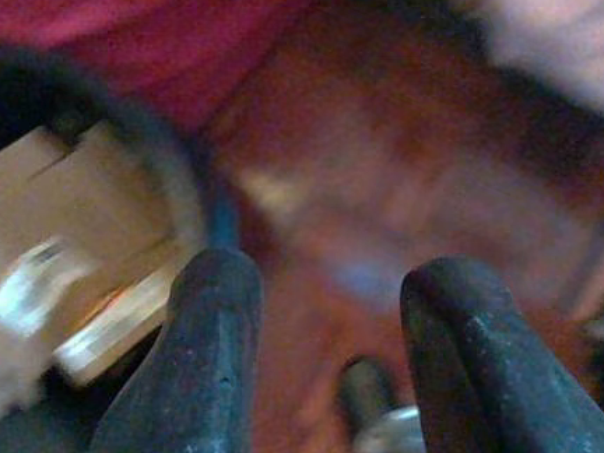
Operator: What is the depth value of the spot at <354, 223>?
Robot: 64.7 cm.
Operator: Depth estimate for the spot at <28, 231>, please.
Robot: 46.1 cm.
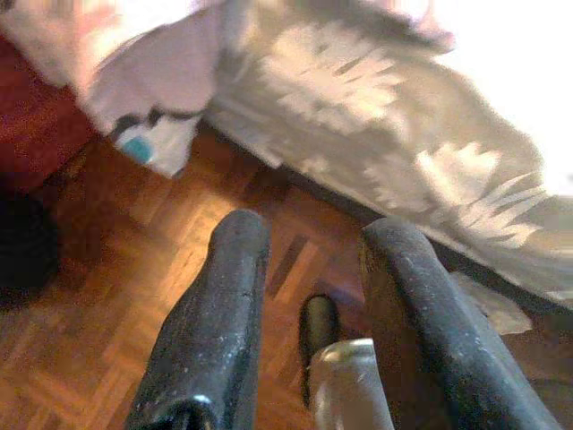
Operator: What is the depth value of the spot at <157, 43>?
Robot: 24.0 cm.
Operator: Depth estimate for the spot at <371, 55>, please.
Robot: 26.7 cm.
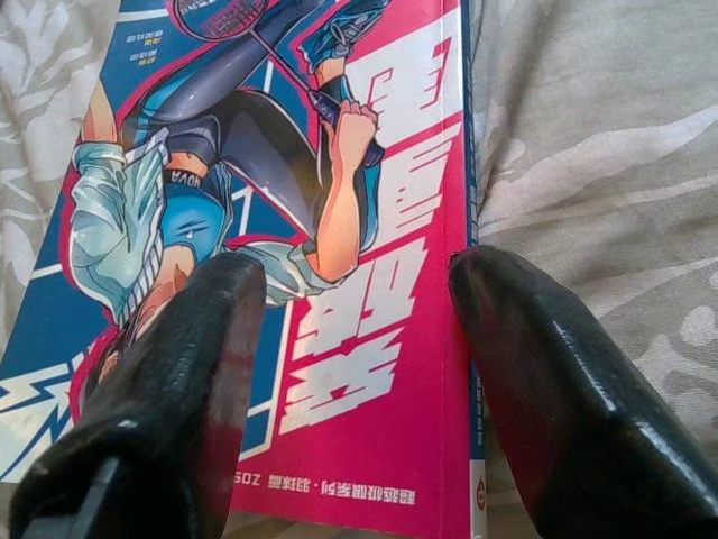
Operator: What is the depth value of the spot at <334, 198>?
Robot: 13.7 cm.
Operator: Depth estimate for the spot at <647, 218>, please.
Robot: 11.0 cm.
